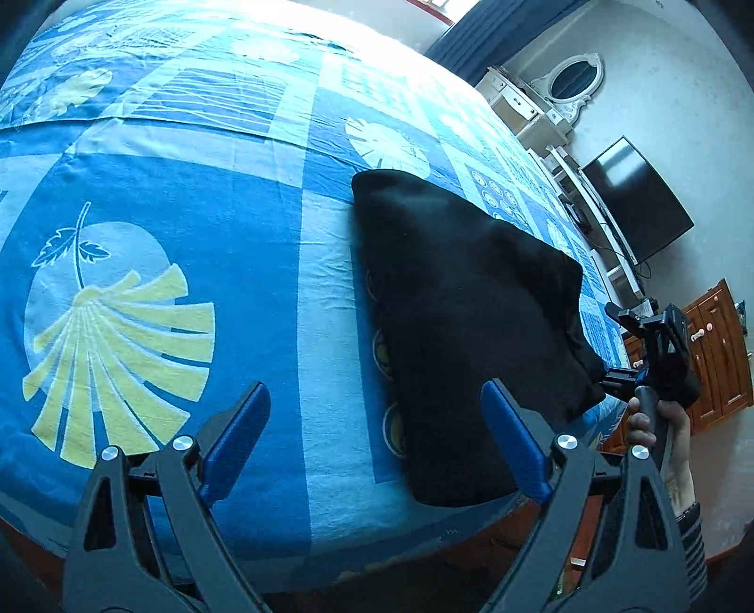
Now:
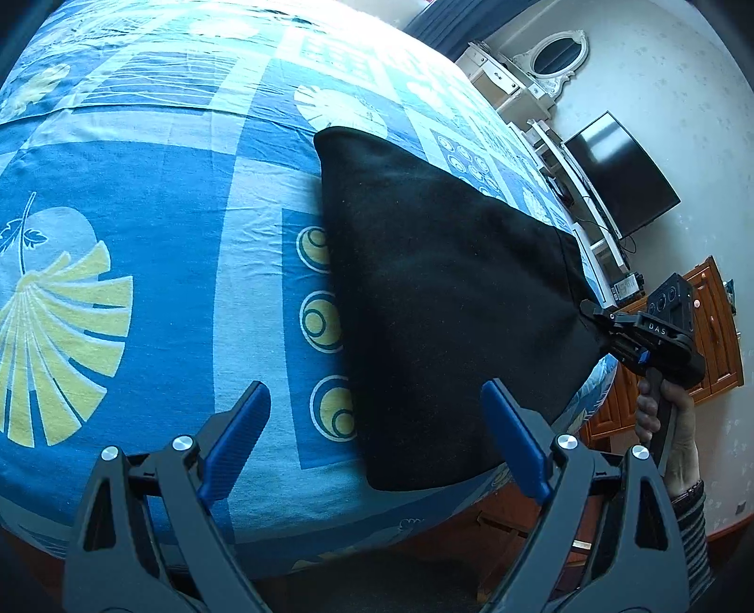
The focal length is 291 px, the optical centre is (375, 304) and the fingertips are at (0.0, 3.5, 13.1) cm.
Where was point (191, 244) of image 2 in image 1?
[269, 275]
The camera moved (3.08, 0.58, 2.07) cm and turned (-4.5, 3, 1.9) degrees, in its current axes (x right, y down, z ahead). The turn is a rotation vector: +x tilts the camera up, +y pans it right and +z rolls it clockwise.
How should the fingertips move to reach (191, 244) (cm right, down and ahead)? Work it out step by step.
In image 1: (269, 275)
Lens distortion: too large to triangulate
Depth by eye ~ 13.1 cm
Right of the camera ~ -9.9 cm
Down from the camera ~ -3.2 cm
Offset = (right, down, depth) - fingertips = (-9.9, -3.2, 13.1) - (0.0, 3.5, 13.1) = (-9.9, -6.7, 0.0) cm
Would the fingertips close on that exact spot? no
